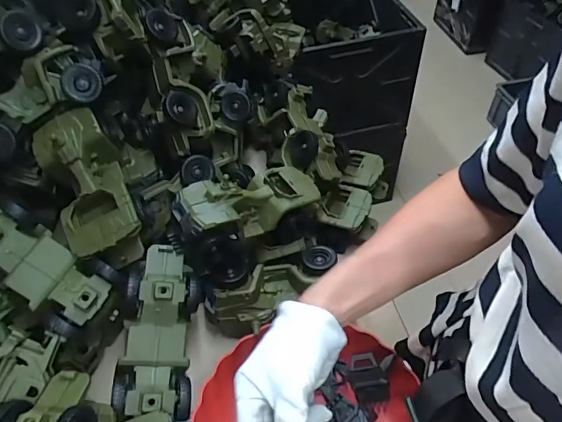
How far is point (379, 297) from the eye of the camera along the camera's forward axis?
0.371 m

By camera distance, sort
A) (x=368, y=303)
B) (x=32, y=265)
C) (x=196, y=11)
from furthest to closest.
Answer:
1. (x=196, y=11)
2. (x=32, y=265)
3. (x=368, y=303)

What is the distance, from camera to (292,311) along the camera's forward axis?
1.152 feet

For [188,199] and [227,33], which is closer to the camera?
[188,199]

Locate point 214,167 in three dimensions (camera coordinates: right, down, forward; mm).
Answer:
(-85, -56, 550)

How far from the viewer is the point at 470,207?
0.372 meters

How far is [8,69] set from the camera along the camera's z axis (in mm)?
509

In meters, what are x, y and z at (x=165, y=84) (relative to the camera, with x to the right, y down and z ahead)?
(-0.148, -0.163, 0.554)

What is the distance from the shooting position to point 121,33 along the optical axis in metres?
0.481

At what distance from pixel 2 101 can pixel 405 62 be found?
100.5cm

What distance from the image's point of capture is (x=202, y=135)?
0.571m

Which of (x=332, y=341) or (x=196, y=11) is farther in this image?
(x=196, y=11)

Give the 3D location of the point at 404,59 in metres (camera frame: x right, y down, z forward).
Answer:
(0.339, -0.417, 1.180)

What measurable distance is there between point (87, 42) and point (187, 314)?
13.05 inches

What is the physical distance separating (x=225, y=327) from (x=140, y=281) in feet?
0.445

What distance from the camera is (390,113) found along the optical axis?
51.92 inches

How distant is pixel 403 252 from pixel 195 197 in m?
0.246

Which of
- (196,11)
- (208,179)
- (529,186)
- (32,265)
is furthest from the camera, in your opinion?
(196,11)

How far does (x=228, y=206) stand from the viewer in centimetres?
49.0

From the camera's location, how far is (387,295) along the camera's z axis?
14.72 inches

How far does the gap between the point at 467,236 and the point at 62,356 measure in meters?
0.441

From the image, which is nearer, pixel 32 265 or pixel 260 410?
pixel 260 410

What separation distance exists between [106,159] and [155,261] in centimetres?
13.6
